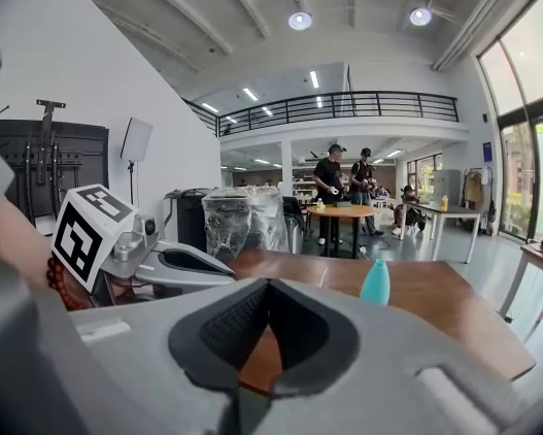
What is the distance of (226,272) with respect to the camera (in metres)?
0.178

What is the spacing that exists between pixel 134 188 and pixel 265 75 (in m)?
4.947

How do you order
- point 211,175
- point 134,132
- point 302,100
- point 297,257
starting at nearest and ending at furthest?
point 297,257
point 134,132
point 211,175
point 302,100

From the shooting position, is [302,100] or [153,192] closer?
[153,192]

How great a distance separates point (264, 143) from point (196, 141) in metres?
2.325

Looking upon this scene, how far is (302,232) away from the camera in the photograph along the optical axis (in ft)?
6.857

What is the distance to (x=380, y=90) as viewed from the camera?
9.574 ft

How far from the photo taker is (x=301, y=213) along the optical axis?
2102mm

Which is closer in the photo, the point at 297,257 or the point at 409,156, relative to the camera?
the point at 297,257

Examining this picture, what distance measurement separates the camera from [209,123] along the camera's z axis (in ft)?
13.353

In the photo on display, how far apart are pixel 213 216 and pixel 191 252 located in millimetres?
903

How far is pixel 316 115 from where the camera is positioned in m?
3.654

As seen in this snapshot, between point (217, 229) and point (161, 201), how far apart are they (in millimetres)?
1128

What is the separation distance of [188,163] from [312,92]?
5.291 m

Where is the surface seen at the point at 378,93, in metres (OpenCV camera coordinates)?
(2.895, -3.229, 2.902)

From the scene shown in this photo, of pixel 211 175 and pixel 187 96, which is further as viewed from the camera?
pixel 187 96

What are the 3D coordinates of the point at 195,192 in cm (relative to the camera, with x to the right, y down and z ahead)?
(-78.5, -24.9, 149.4)

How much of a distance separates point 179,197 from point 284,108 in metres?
4.024

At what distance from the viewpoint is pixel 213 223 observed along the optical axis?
3.414ft

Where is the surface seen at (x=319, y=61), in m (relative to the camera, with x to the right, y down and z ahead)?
(1.418, -4.423, 3.093)

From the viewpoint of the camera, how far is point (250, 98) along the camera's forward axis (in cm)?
481.8

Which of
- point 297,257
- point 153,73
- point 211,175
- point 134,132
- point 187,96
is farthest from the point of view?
point 187,96

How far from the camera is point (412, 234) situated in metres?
2.756
